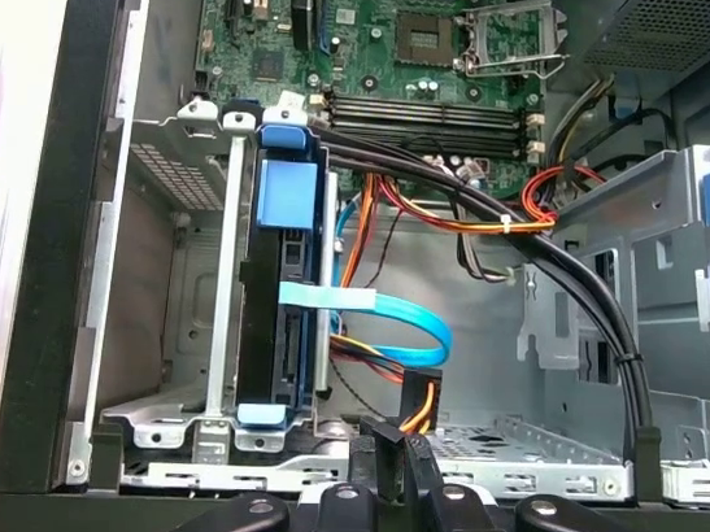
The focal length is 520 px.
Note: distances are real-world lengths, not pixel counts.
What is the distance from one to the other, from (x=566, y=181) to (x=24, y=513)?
0.312 meters

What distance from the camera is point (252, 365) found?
19.3 centimetres

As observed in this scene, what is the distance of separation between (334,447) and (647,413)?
5.09 inches

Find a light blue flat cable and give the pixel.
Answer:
[409, 312]

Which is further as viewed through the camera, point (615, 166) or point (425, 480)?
point (615, 166)

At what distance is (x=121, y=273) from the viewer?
0.255 meters

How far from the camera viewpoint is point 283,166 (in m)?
0.201

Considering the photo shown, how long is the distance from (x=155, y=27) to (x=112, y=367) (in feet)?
0.590

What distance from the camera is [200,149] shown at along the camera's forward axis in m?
0.229

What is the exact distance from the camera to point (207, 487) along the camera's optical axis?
171 mm

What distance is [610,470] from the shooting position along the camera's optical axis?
18.2cm

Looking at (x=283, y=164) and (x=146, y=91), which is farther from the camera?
(x=146, y=91)

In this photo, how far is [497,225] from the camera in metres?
0.260

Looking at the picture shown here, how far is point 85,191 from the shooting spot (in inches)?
6.97

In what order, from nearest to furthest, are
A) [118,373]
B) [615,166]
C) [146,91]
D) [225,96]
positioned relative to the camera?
[118,373], [146,91], [225,96], [615,166]

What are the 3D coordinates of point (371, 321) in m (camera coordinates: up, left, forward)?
(-0.038, -0.012, 0.353)

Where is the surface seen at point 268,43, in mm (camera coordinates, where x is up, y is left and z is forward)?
(157, 61, 358)

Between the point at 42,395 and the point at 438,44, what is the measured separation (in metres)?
0.327
